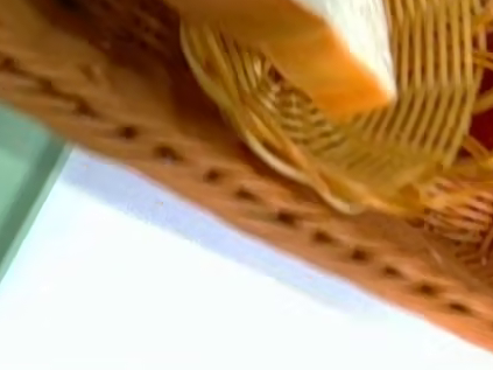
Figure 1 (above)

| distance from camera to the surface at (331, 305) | 31.0 centimetres |
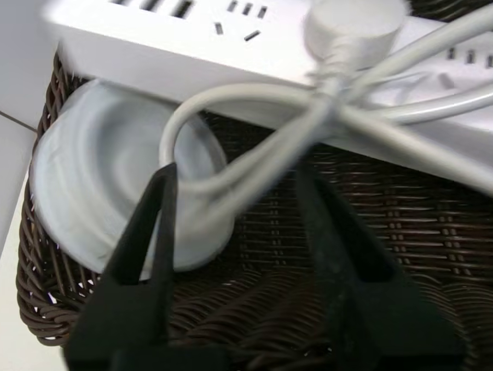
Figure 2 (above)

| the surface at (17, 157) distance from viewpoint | 35.9 centimetres |
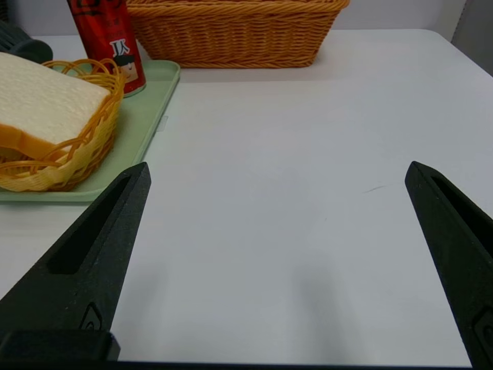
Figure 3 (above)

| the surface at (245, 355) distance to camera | 17.2 centimetres |
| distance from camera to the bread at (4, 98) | 25.8 centimetres |
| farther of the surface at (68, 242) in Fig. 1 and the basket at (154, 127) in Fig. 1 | the surface at (68, 242) in Fig. 1 |
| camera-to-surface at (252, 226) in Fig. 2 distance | 21.7 centimetres |
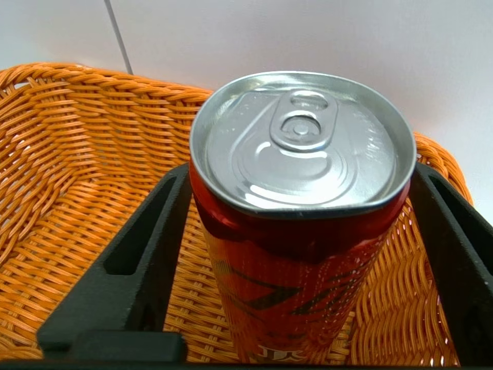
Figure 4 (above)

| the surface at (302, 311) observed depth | 9.9 centimetres |
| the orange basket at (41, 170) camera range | 25.0 centimetres |
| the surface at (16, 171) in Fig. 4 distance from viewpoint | 23.7 centimetres |
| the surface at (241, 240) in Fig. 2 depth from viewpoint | 21.6 centimetres |
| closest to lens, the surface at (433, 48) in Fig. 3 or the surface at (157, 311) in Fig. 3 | the surface at (157, 311) in Fig. 3 |
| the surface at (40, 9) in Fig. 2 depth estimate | 21.5 centimetres |
